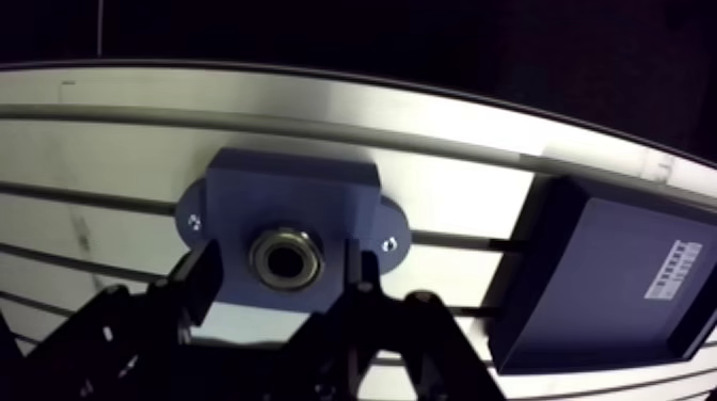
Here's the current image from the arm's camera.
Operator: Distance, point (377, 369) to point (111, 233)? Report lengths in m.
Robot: It comes to 0.191m.
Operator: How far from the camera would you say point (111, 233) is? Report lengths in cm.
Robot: Maybe 20.6cm.
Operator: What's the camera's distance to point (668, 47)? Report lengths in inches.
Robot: Estimated at 6.3in.
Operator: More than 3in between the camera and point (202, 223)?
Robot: yes
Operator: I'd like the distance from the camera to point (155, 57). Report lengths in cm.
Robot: Its depth is about 16.4cm.
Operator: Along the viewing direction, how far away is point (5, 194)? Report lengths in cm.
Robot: About 19.1cm from the camera.
